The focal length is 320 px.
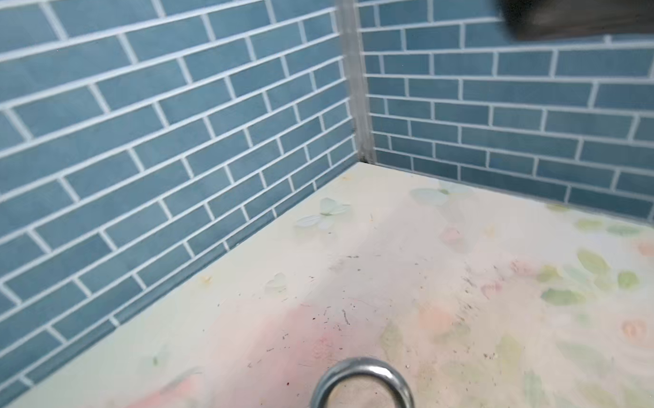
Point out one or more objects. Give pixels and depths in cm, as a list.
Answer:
- desk [559,295]: 37.2 cm

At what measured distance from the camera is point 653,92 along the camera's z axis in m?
0.432

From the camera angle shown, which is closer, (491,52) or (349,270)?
(349,270)

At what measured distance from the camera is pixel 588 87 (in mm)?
485

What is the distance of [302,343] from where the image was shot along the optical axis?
0.409 m

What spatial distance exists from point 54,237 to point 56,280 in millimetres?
60

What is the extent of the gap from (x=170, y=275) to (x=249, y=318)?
212 mm

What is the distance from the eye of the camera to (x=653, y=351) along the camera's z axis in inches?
11.30

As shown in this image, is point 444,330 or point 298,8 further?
point 298,8

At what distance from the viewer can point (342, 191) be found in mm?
721

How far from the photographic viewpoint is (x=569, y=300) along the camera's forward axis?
1.185ft

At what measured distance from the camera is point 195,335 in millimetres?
468

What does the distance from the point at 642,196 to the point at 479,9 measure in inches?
15.40

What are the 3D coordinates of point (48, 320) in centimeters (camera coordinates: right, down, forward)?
(-40.2, 16.1, 49.1)

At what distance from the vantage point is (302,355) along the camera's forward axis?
392 mm

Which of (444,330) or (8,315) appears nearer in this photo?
(444,330)

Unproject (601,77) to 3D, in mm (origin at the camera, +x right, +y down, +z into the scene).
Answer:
(409, -173, 469)

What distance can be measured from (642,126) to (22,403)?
3.121 ft
